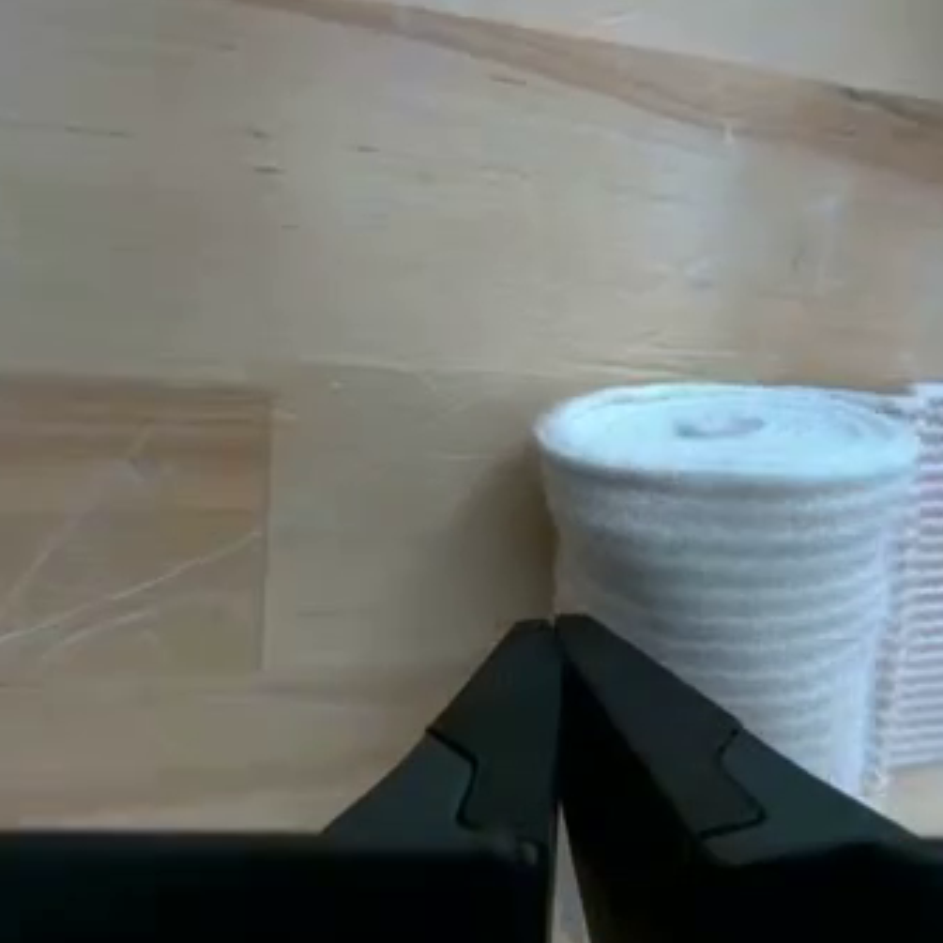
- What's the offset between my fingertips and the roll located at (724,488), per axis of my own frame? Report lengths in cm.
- Right 2.0 centimetres; up 1.9 centimetres; forward 0.8 centimetres
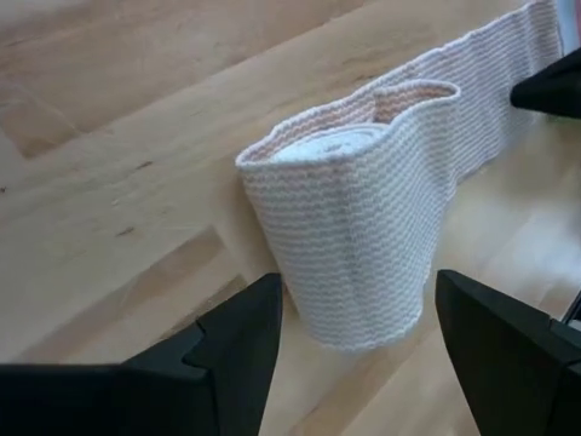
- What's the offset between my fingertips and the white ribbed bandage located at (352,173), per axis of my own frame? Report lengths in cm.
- Left 0.2 centimetres; up 2.8 centimetres; forward 2.2 centimetres
